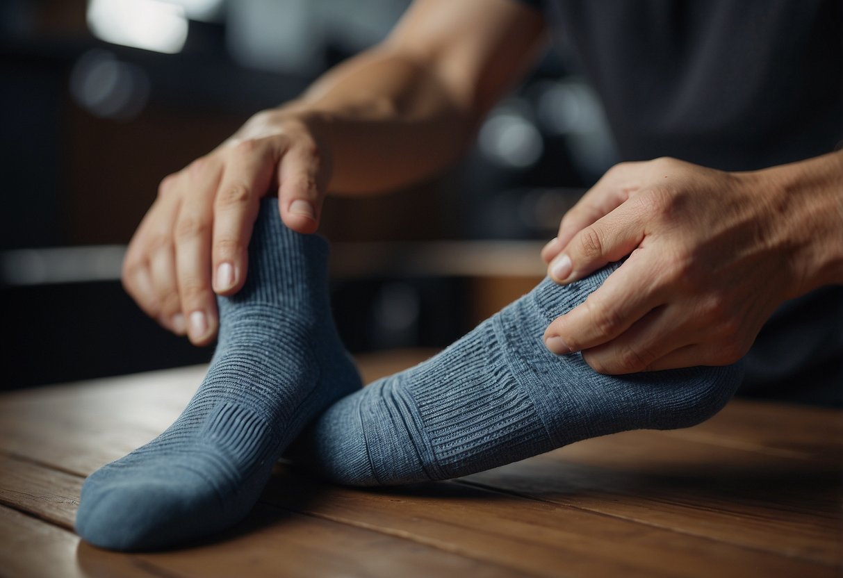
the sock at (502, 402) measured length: 25.0 centimetres.
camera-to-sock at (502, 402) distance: 69.7 centimetres.
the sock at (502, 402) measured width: 7.9 centimetres.
